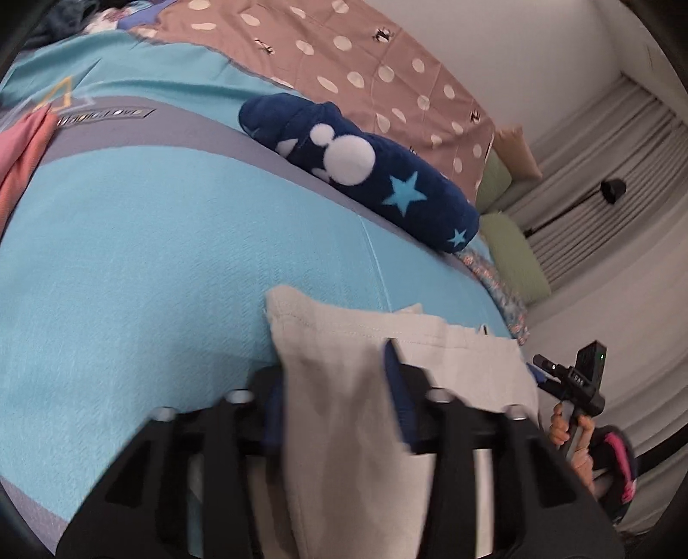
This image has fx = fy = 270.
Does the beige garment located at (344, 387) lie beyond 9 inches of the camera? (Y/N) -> N
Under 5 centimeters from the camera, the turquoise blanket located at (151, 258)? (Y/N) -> N
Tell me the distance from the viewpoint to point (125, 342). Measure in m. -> Around 0.083 meters.
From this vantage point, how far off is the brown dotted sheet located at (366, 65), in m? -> The brown dotted sheet located at (366, 65) sits about 0.693 meters away.
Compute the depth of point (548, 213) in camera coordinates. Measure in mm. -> It's roughly 1160 millimeters from the lens.
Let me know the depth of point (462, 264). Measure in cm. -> 45.1 centimeters from the camera.
